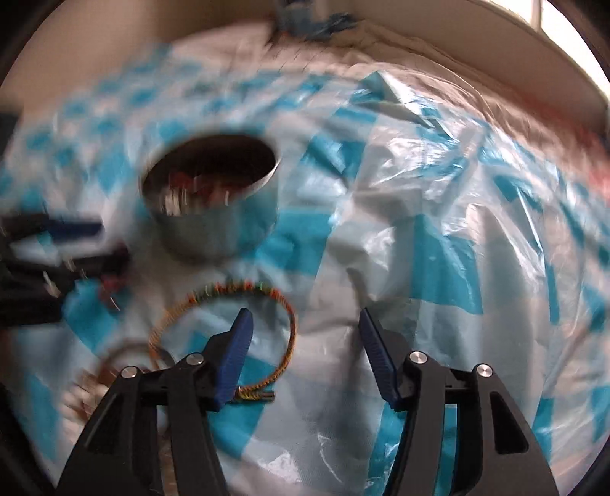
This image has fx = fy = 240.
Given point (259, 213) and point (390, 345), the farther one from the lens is point (259, 213).
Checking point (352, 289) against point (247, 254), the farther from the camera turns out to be point (247, 254).
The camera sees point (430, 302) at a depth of 11 cm.
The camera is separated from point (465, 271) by 12 cm.
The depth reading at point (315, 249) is 15 cm.
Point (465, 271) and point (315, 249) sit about 10 cm from each other.
